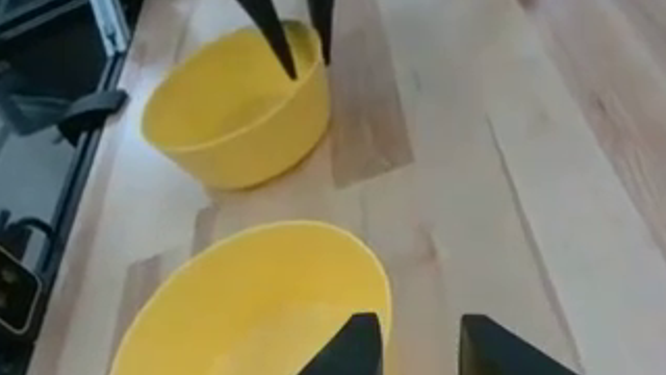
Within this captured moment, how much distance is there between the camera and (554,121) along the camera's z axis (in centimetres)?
34.0

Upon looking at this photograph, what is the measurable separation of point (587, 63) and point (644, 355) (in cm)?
17.9

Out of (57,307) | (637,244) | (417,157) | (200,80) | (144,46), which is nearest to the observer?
(637,244)

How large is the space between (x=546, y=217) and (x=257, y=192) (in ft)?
0.563

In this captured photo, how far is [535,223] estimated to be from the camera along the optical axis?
0.980ft

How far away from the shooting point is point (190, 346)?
0.298m

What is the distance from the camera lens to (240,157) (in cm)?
36.8

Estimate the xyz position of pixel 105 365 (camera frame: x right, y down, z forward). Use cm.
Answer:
(-11.6, 9.1, 34.5)

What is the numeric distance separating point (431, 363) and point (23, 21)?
2.169 ft

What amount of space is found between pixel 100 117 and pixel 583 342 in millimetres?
426

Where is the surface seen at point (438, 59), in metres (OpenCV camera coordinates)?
(0.065, -0.079, 0.421)

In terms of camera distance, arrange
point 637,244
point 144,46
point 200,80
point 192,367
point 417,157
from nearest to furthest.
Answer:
point 637,244 < point 192,367 < point 417,157 < point 200,80 < point 144,46

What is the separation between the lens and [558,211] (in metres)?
0.299

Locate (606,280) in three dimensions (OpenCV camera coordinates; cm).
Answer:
(10.9, 3.7, 26.4)

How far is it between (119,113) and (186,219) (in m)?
0.178

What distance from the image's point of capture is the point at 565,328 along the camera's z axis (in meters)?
0.257

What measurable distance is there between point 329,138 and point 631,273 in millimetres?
198

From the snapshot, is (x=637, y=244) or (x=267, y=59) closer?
(x=637, y=244)

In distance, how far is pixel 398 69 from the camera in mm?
431

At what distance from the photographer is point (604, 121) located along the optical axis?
0.326m

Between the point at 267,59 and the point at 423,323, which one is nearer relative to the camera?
the point at 423,323

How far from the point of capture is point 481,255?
11.76 inches

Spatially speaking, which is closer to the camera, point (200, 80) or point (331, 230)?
point (331, 230)
